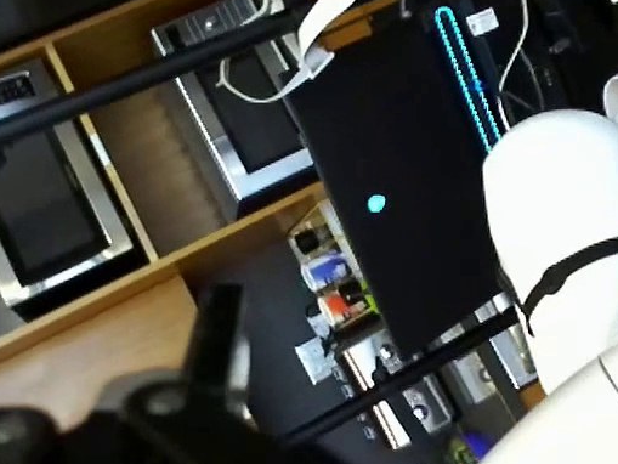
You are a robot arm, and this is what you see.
If you stretched a string from point (368, 80) straight to point (237, 448), how long would it be, in m? No need to be exact. 1.1 m
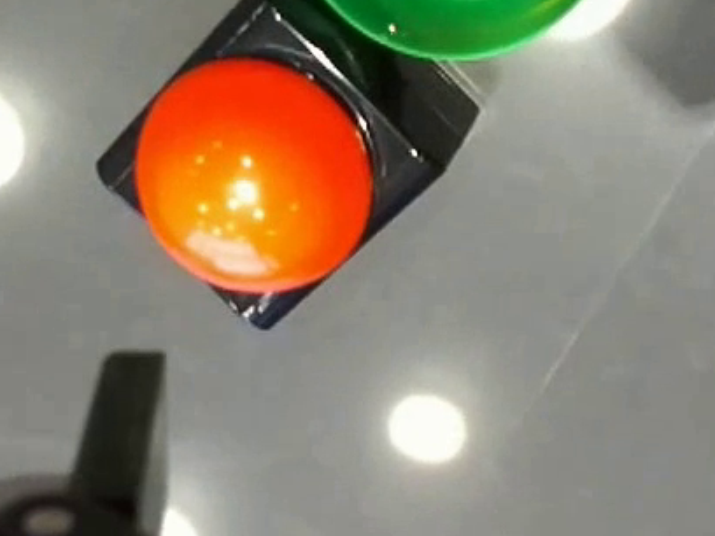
If you stretched a string from point (603, 116) straight to point (458, 295), how long would it be, in m? No need to be exact. 0.1 m
